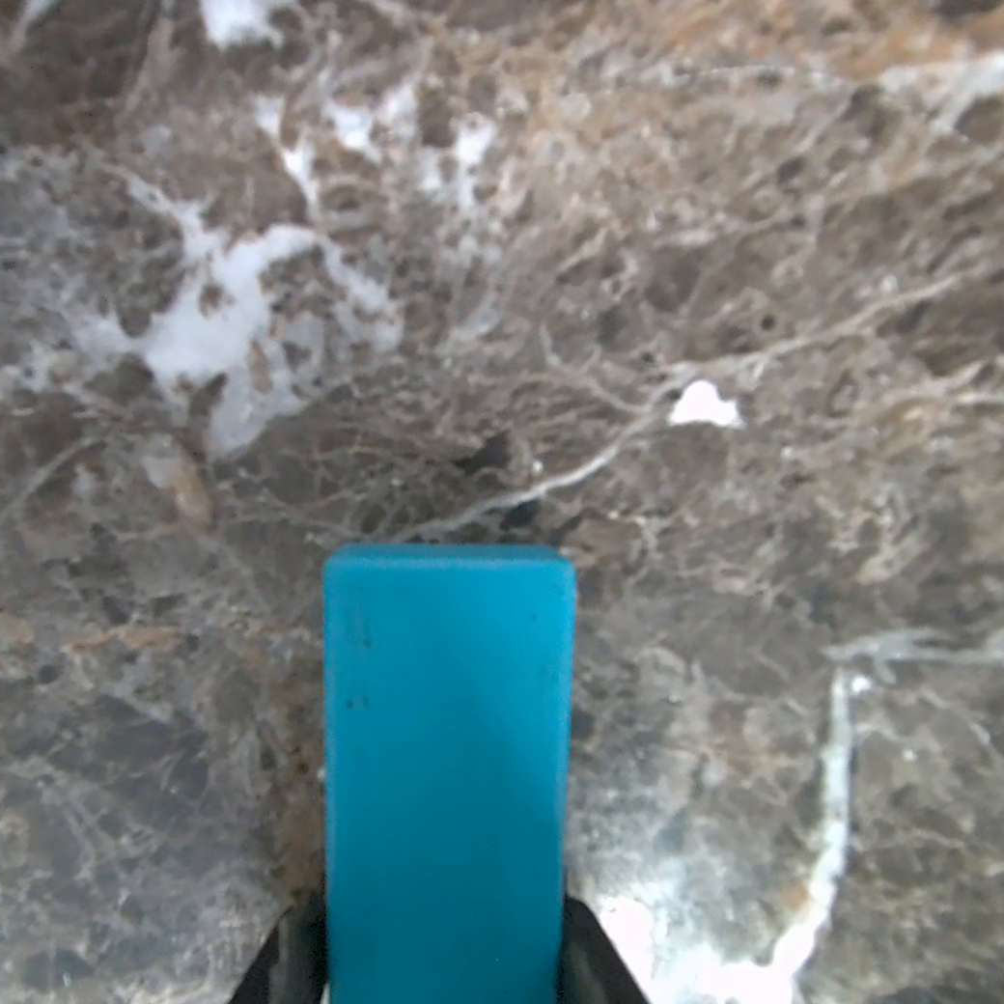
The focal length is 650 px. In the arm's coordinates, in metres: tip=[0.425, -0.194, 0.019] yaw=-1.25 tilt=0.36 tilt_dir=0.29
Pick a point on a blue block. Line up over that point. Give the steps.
Blue block: at (446, 763)
Spot straight below the gripper: (425, 929)
Error right in the picture ≈ 0.003 m
Error up in the picture ≈ 0.030 m
Picture right, in the arm's axes = (cos(yaw), sin(yaw)) = (cos(-1.25), sin(-1.25)) = (0.315, -0.949)
Picture up, in the arm's axes = (-sin(yaw), cos(yaw)) = (0.949, 0.315)
Move = error right × picture right + error up × picture up = 0.003 × (0.315, -0.949) + 0.030 × (0.949, 0.315) = (0.029, 0.007) m
Goal = tip + move = (0.425, -0.194) + (0.029, 0.007) = (0.454, -0.187) m
Length of the move = √(0.029² + 0.007²) = 0.030 m
Lined up before the move (within 0.02 m)? 0.030 ≥ 0.02, so no
